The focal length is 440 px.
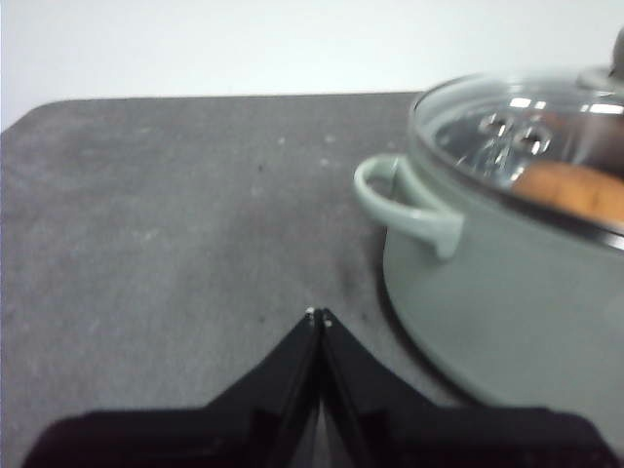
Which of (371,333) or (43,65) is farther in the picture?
(43,65)

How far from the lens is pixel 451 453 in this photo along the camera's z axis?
52 mm

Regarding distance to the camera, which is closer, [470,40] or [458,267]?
[458,267]

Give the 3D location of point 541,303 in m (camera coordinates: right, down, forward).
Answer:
(0.095, 0.030, 0.190)

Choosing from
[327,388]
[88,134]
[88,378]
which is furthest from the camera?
[88,134]

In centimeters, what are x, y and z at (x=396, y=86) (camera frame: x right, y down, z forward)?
(13.3, -25.6, 76.7)

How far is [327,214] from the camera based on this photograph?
0.436 meters

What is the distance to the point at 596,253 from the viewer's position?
167 millimetres

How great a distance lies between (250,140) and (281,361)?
513 mm

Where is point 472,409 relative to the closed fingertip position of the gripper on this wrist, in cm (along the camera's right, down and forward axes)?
(2.0, -0.4, -7.5)

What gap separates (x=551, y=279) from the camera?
0.183 m

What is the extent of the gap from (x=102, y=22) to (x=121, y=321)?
54.2 cm

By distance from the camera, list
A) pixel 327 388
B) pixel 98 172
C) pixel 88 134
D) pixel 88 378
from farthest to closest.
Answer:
1. pixel 88 134
2. pixel 98 172
3. pixel 88 378
4. pixel 327 388

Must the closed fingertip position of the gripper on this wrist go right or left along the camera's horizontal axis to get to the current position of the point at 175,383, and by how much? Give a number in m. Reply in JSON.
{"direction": "left", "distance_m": 0.089}

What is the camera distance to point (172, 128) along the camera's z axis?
61.8cm

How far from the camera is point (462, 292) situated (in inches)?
8.68

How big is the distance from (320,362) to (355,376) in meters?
0.025

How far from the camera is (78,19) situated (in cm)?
65.6

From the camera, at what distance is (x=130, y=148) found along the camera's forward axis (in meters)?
0.561

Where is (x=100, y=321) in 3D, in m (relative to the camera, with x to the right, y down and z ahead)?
(-0.156, 0.062, 0.318)

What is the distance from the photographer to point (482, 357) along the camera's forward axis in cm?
22.3

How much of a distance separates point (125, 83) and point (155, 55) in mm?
69

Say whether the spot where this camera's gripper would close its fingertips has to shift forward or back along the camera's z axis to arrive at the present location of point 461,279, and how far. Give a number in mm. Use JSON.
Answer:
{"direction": "forward", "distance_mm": 86}

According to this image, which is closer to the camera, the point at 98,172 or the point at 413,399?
the point at 413,399

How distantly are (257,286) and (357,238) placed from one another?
4.14 inches

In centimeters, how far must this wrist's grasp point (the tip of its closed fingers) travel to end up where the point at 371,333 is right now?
18.4

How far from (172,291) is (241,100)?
0.450 metres
